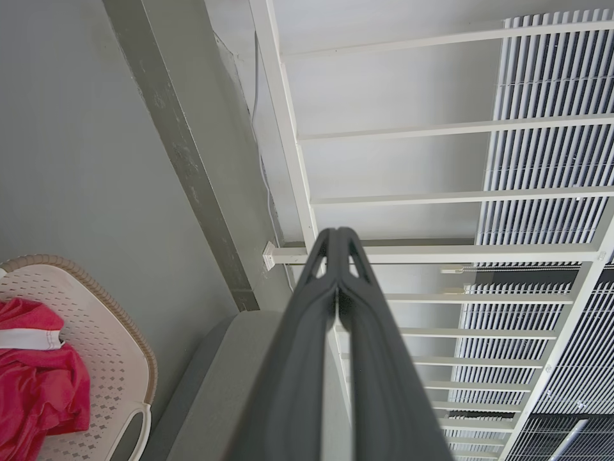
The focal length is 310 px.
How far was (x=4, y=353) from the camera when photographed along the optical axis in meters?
0.347

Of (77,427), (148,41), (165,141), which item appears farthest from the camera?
(165,141)

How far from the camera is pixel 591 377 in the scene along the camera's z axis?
1224 mm

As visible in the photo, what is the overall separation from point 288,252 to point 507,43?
0.804 metres

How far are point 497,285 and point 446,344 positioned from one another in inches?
14.55

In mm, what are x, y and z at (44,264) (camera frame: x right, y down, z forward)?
(-270, 35, 328)

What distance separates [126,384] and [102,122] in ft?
1.402

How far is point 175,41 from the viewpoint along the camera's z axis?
0.617 meters

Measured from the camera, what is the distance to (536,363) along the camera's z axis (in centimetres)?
104.3

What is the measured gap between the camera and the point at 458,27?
0.741m

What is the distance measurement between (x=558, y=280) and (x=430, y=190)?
20.26 inches

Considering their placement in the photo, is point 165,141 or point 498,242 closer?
point 165,141

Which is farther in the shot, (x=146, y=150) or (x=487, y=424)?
(x=487, y=424)

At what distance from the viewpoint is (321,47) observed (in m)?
0.832

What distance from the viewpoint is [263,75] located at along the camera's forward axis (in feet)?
2.875

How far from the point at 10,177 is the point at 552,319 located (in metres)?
1.444

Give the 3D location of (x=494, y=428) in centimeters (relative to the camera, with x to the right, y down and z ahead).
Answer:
(79.5, 84.1, 126.9)

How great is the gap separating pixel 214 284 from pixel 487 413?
1.319 m

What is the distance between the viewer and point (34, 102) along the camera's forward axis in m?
0.436

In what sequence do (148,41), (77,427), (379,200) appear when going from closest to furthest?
(77,427), (148,41), (379,200)

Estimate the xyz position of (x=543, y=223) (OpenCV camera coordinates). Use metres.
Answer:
(0.684, -0.019, 0.849)

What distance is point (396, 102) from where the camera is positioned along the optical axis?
89.7cm

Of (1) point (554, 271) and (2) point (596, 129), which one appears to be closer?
(2) point (596, 129)
